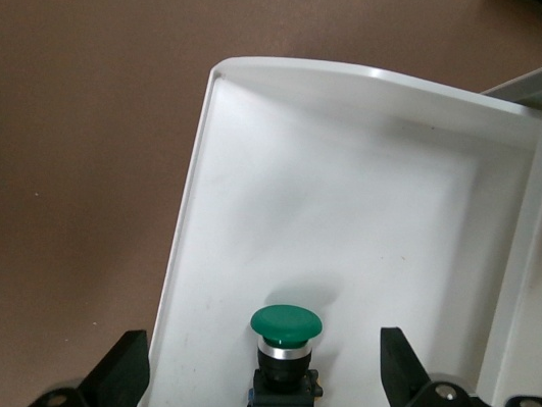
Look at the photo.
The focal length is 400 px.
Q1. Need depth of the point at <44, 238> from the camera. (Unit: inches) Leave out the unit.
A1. 12.3

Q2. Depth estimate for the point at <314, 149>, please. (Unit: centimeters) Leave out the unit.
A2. 22.6

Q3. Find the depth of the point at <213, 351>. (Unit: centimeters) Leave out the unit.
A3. 23.2

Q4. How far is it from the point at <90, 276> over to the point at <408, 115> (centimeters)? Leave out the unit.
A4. 26.3

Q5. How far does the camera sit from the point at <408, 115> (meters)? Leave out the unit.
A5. 0.218

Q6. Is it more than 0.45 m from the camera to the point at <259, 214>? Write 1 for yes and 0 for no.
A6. 0

